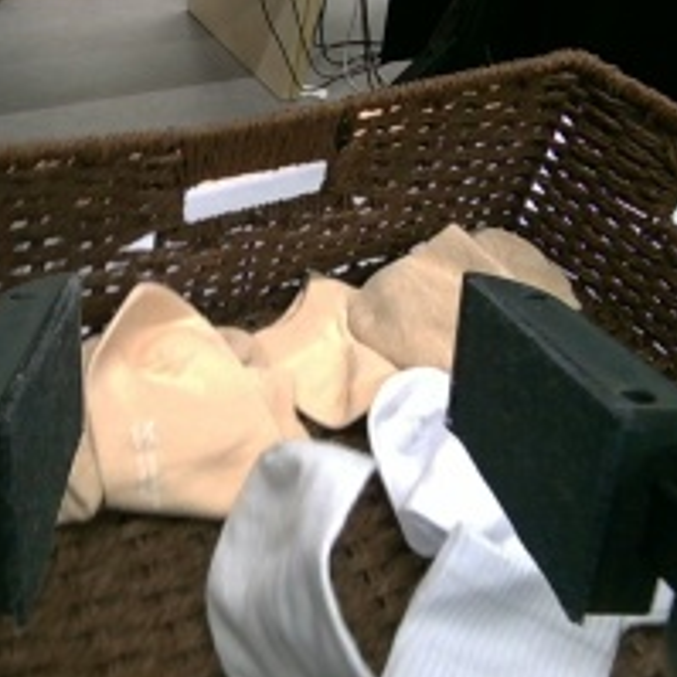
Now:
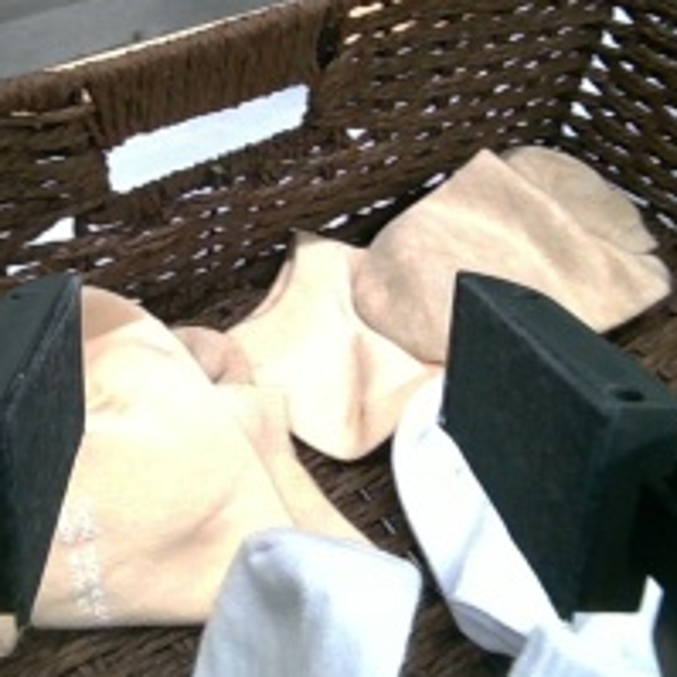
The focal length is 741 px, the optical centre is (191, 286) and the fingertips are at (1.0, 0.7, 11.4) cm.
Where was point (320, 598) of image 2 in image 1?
[312, 467]
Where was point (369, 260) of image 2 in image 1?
[361, 295]
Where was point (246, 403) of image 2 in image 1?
[265, 380]
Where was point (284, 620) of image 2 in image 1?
[285, 493]
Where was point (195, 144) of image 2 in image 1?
[244, 194]
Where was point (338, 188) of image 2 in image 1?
[343, 240]
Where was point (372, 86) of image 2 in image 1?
[372, 168]
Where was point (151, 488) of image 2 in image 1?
[196, 422]
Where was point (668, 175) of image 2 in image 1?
[592, 256]
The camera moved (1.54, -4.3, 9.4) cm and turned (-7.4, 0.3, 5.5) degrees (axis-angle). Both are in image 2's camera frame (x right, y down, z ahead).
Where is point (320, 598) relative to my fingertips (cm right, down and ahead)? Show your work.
Same point in image 1: (312, 467)
Lens distortion: small
With the camera's turn undone = (312, 467) rotated by (7.4, -0.3, -5.5) degrees = (317, 356)
Disparity in y = 356 − 598 = -242 px
Pixels from centre = 356 − 286 = 70 px
Depth = (focal length × move down − pixels from centre × move ahead) ÷ disparity = (741 × (-4.3) − 70 × 9.4) ÷ (-242) = (-3186.3 − 658) ÷ (-242) = -3844.3 ÷ (-242) = 15.9 cm
Right of the camera = (x − centre x) × depth ÷ focal length = (320 − 191) × 15.9 ÷ 741 = 2.8 cm
Down from the camera = (y − centre y) × depth ÷ focal length = (598 − 286) × 15.9 ÷ 741 = 6.7 cm
Offset = (right, down, depth) − fingertips = (2.8, 6.7, 15.9) − (1.0, 0.7, 11.4) = (1.8, 6.0, 4.5) cm
Would the fingertips close on that exact spot? no
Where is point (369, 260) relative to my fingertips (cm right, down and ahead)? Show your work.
Same point in image 1: (361, 295)
Lens distortion: small
With the camera's turn undone = (361, 295) rotated by (7.4, -0.3, -5.5) degrees = (354, 183)
Disparity in y = 183 − 260 = -77 px
Pixels from centre = 183 − 286 = -103 px
Depth = (focal length × move down − pixels from centre × move ahead) ÷ disparity = (741 × (-4.3) − (-103) × 9.4) ÷ (-77) = (-3186.3 − (-968.2)) ÷ (-77) = -2218.1 ÷ (-77) = 28.8 cm
Right of the camera = (x − centre x) × depth ÷ focal length = (369 − 191) × 28.8 ÷ 741 = 6.9 cm
Down from the camera = (y − centre y) × depth ÷ focal length = (260 − 286) × 28.8 ÷ 741 = -1.0 cm
Offset = (right, down, depth) − fingertips = (6.9, -1.0, 28.8) − (1.0, 0.7, 11.4) = (5.9, -1.7, 17.4) cm
Would the fingertips close on that exact spot? no
